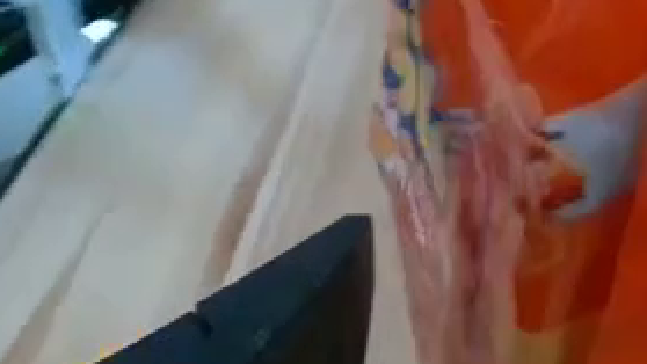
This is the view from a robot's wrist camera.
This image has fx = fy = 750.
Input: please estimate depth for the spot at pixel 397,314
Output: 19.5 cm
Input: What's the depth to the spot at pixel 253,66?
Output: 36.3 cm
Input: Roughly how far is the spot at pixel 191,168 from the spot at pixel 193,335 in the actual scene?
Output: 26.3 cm
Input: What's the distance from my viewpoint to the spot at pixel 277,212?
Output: 26.5 cm
